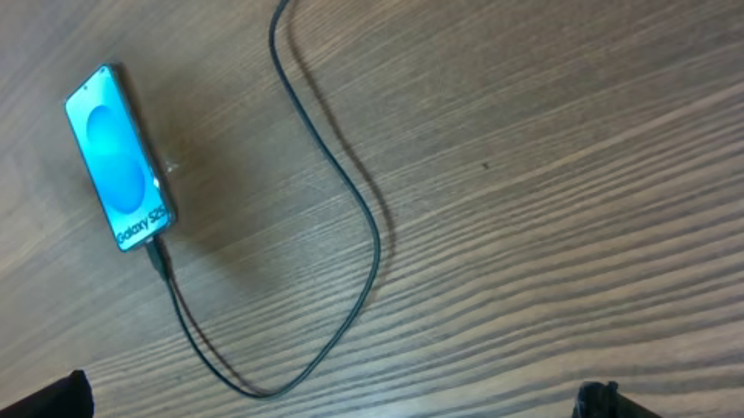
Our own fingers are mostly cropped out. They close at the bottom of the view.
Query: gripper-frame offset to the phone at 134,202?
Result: left by 16 centimeters / down by 8 centimeters / forward by 30 centimeters
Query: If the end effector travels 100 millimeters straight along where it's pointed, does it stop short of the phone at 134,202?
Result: yes
